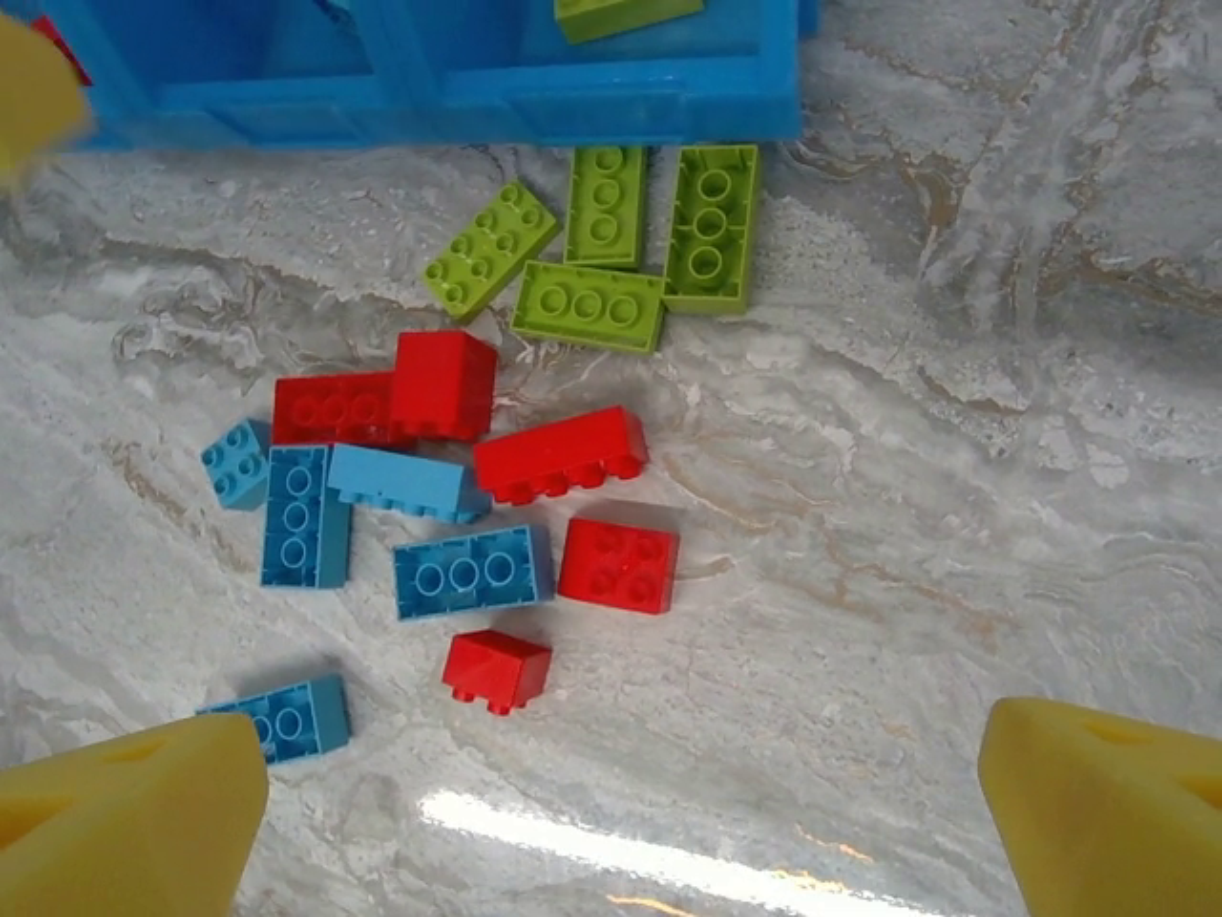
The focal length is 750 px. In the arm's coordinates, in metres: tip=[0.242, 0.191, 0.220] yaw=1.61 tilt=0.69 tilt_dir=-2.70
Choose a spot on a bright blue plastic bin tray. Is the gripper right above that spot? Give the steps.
Bright blue plastic bin tray: pixel (197, 75)
Spot straight below the gripper: (786, 641)
Error right in the image ≈ -0.260 m
Error up in the image ≈ 0.273 m
Image right, in the arm's axes = (cos(yaw), sin(yaw)) = (cos(1.61), sin(1.61)) = (-0.039, 0.999)
Image up, in the arm's axes = (-sin(yaw), cos(yaw)) = (-0.999, -0.039)
Move = error right × image right + error up × image up = -0.260 × (-0.039, 0.999) + 0.273 × (-0.999, -0.039) = (-0.263, -0.270) m
New position = tip + move = (0.242, 0.191) + (-0.263, -0.270) = (-0.021, -0.079) m
Distance to move = √((-0.263)² + (-0.270)²) = 0.377 m
Lined up (within 0.02 m)? 0.377 ≥ 0.02, so no
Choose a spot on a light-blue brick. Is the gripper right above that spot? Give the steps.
Light-blue brick: pixel (413, 486)
Spot straight below the gripper: (786, 641)
Error right in the image ≈ -0.143 m
Error up in the image ≈ 0.065 m
Image right, in the arm's axes = (cos(yaw), sin(yaw)) = (cos(1.61), sin(1.61)) = (-0.039, 0.999)
Image up, in the arm's axes = (-sin(yaw), cos(yaw)) = (-0.999, -0.039)
Move = error right × image right + error up × image up = -0.143 × (-0.039, 0.999) + 0.065 × (-0.999, -0.039) = (-0.059, -0.145) m
New position = tip + move = (0.242, 0.191) + (-0.059, -0.145) = (0.183, 0.046) m
Distance to move = √((-0.059)² + (-0.145)²) = 0.157 m
Lined up (within 0.02 m)? 0.157 ≥ 0.02, so no
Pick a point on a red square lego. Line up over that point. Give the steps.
Red square lego: pixel (617, 564)
Spot straight below the gripper: (786, 641)
Error right in the image ≈ -0.061 m
Error up in the image ≈ 0.030 m
Image right, in the arm's axes = (cos(yaw), sin(yaw)) = (cos(1.61), sin(1.61)) = (-0.039, 0.999)
Image up, in the arm's axes = (-sin(yaw), cos(yaw)) = (-0.999, -0.039)
Move = error right × image right + error up × image up = -0.061 × (-0.039, 0.999) + 0.030 × (-0.999, -0.039) = (-0.028, -0.062) m
New position = tip + move = (0.242, 0.191) + (-0.028, -0.062) = (0.214, 0.129) m
Distance to move = √((-0.028)² + (-0.062)²) = 0.068 m
Lined up already (within 0.02 m)? 0.068 ≥ 0.02, so no
